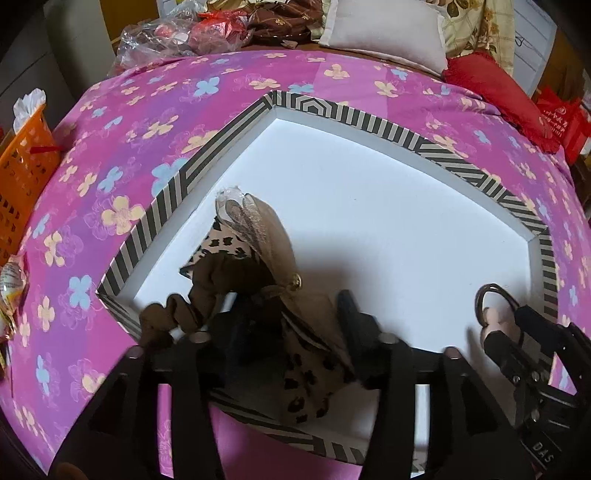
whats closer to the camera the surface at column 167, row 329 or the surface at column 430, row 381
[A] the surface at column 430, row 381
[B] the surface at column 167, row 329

A

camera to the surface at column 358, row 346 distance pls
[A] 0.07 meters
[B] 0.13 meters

A

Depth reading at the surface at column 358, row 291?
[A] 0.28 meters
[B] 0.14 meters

B

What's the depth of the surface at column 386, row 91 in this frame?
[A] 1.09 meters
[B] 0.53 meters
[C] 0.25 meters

C

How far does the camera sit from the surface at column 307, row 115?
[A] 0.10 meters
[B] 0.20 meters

B

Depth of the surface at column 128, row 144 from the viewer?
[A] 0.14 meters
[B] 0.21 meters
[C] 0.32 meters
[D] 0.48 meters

B

